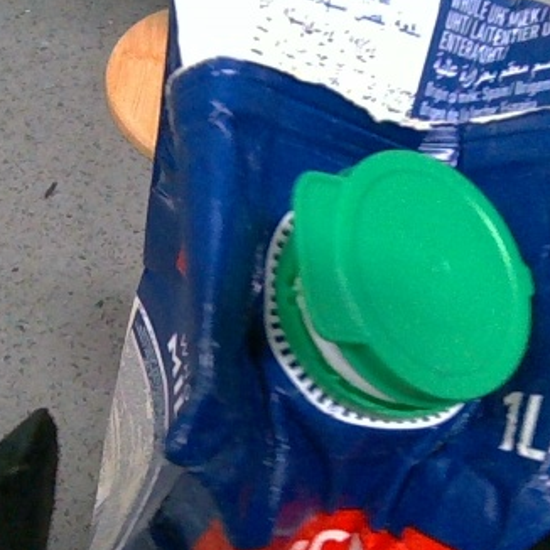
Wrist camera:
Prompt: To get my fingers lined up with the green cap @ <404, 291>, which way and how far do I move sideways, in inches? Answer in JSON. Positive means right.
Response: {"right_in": 0.4}

